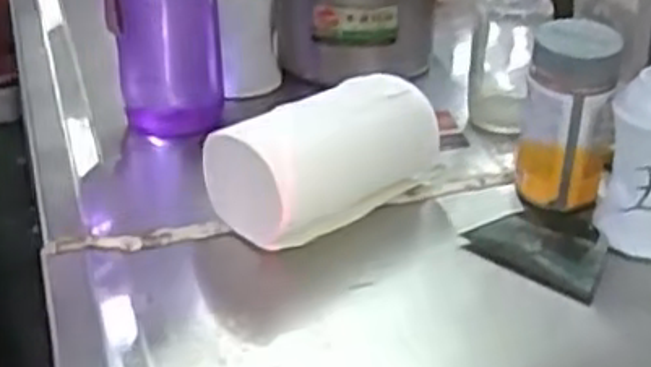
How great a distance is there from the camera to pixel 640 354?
1.919 feet

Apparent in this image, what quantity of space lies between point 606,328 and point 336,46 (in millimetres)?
288

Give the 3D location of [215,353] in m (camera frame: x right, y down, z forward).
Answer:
(-0.054, 0.083, 0.497)

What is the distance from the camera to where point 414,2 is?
72.9cm

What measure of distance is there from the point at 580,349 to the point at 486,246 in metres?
0.088

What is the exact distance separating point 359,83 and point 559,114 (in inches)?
4.86

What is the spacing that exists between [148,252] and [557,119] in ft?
0.817

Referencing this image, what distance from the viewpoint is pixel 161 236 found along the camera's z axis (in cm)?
58.3

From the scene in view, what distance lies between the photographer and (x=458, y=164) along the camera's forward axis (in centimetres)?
67.2

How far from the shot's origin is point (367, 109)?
59.7 cm

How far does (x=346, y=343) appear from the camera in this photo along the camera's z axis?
593 millimetres

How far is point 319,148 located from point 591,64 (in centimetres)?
16.5

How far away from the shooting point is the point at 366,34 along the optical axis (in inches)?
28.91

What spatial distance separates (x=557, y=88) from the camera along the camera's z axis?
1.916 feet

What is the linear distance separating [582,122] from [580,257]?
0.253 feet

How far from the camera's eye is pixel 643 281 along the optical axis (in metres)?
0.572

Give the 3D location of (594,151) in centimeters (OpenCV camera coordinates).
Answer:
(15.9, -1.9, 58.6)

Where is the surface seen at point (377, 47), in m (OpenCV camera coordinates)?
(0.040, -0.103, 0.752)
